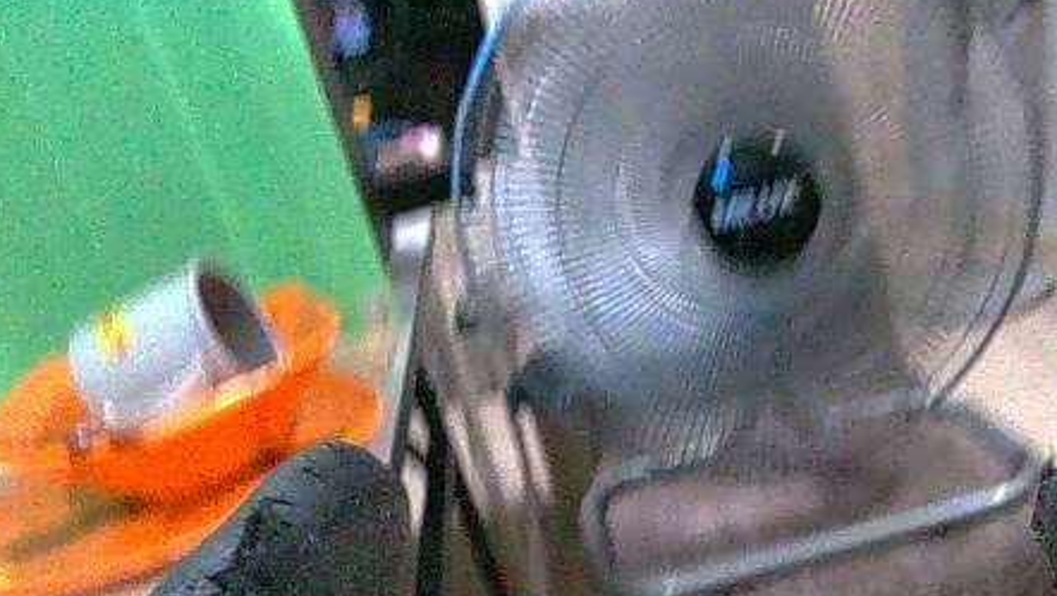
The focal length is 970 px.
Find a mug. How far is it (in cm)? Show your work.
Location: (185, 333)
Edge pixels: (77, 389), (253, 301)
Size in pixels = √((253 − 77)² + (389 − 301)²) = 197 px
Real size ≈ 10.0 cm
Depth = focal length × real size / size in pixels = 970 × 10.0 / 197 = 49.2 cm
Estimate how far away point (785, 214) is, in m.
0.702
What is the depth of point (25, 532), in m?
0.494
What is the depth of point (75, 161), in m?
0.622
